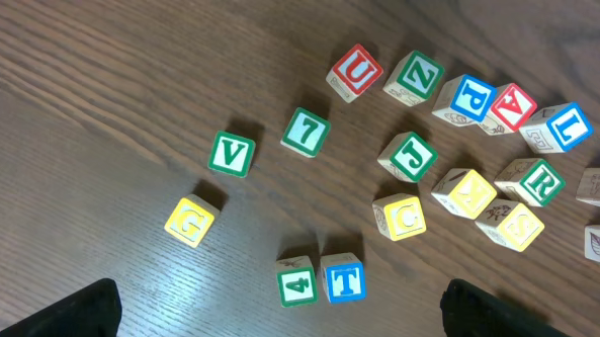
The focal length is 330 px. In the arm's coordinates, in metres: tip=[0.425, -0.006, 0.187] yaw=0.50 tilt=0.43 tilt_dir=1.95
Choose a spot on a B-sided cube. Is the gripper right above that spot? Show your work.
B-sided cube: pixel (509, 223)
Going straight down, the gripper lands at: (264, 214)
Offset right in the picture ≈ 0.198 m
Offset up in the picture ≈ -0.001 m
Picture right, in the arm's axes = (cos(yaw), sin(yaw)) = (cos(0.50), sin(0.50)) = (0.878, 0.479)
Picture up, in the arm's axes = (-sin(yaw), cos(yaw)) = (-0.479, 0.878)
Move = offset right * picture right + offset up * picture up = 0.198 * (0.878, 0.479) + (-0.001) * (-0.479, 0.878) = (0.174, 0.094) m
Goal = tip + move = (0.425, -0.006) + (0.174, 0.094) = (0.599, 0.088) m
Distance to move = sqrt(0.174^2 + 0.094^2) = 0.198 m
Lined up (within 0.02 m)? 0.198 >= 0.02, so no
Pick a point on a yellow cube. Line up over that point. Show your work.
Yellow cube: pixel (193, 216)
Going straight down, the gripper lands at: (264, 214)
Offset right in the picture ≈ -0.056 m
Offset up in the picture ≈ 0.002 m
Picture right, in the arm's axes = (cos(yaw), sin(yaw)) = (cos(0.50), sin(0.50)) = (0.878, 0.479)
Picture up, in the arm's axes = (-sin(yaw), cos(yaw)) = (-0.479, 0.878)
Move = offset right * picture right + offset up * picture up = -0.056 * (0.878, 0.479) + 0.002 * (-0.479, 0.878) = (-0.050, -0.025) m
Goal = tip + move = (0.425, -0.006) + (-0.050, -0.025) = (0.375, -0.031) m
Distance to move = sqrt((-0.050)^2 + (-0.025)^2) = 0.056 m
Lined up to begin with (within 0.02 m)? 0.056 >= 0.02, so no
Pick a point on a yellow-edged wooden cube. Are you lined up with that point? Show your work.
Yellow-edged wooden cube: pixel (463, 191)
Going straight down, the gripper lands at: (264, 214)
Offset right in the picture ≈ 0.159 m
Offset up in the picture ≈ 0.024 m
Picture right, in the arm's axes = (cos(yaw), sin(yaw)) = (cos(0.50), sin(0.50)) = (0.878, 0.479)
Picture up, in the arm's axes = (-sin(yaw), cos(yaw)) = (-0.479, 0.878)
Move = offset right * picture right + offset up * picture up = 0.159 * (0.878, 0.479) + 0.024 * (-0.479, 0.878) = (0.128, 0.097) m
Goal = tip + move = (0.425, -0.006) + (0.128, 0.097) = (0.553, 0.091) m
Distance to move = sqrt(0.128^2 + 0.097^2) = 0.161 m
Lined up (within 0.02 m)? 0.161 >= 0.02, so no
